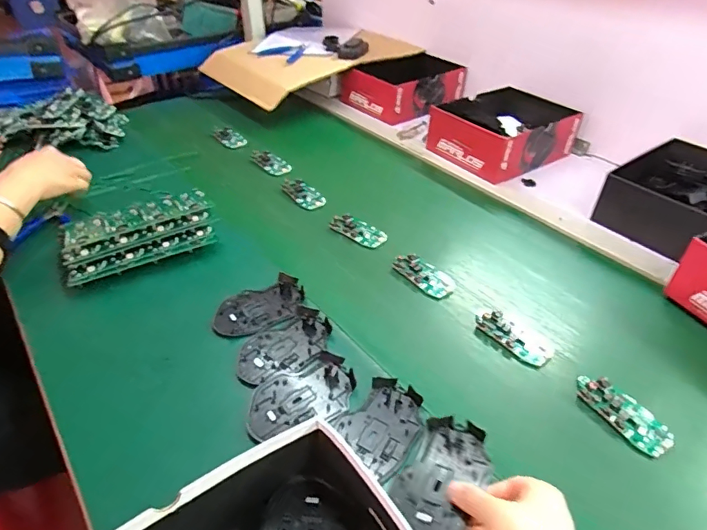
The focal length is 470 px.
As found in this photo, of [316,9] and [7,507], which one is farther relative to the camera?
[316,9]

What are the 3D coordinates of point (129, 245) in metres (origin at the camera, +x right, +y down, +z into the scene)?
(-0.305, -0.027, 0.646)

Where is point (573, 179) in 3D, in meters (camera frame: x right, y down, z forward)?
(0.408, -0.158, 0.858)

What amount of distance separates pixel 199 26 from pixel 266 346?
3.556ft

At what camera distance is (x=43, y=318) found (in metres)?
0.651

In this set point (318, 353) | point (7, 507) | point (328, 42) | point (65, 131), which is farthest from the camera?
point (328, 42)

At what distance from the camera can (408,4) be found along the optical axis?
1.188 metres

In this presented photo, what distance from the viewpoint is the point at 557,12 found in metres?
1.094

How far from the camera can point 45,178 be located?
0.704m

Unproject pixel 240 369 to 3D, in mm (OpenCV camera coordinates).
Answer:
(-124, 116, 521)

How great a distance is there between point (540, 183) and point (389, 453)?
617mm

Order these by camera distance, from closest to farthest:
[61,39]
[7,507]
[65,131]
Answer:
[7,507] < [65,131] < [61,39]

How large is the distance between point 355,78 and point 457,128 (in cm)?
34.8

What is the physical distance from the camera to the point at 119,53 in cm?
120.5

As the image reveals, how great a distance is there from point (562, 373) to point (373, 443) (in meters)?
0.240

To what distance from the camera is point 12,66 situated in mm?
1154

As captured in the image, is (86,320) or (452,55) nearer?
(86,320)

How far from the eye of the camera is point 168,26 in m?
1.337

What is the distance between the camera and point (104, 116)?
38.25 inches

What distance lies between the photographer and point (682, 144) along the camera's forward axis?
0.798m

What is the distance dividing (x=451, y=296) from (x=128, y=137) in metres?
0.758

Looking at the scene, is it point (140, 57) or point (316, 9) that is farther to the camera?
point (316, 9)

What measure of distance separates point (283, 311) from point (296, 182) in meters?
0.323
